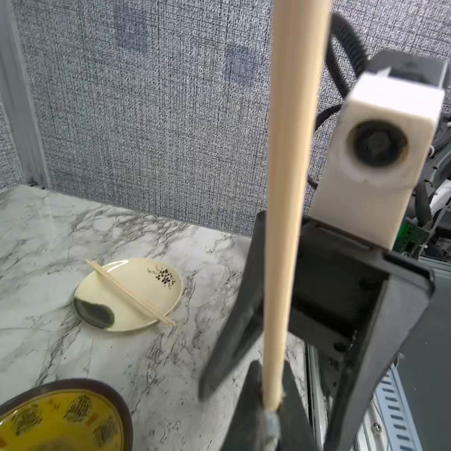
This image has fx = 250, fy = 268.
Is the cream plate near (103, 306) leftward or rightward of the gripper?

left

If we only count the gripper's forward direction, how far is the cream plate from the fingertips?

21.4 centimeters

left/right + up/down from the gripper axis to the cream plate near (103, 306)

23.0 centimeters to the left; 16.7 centimeters down

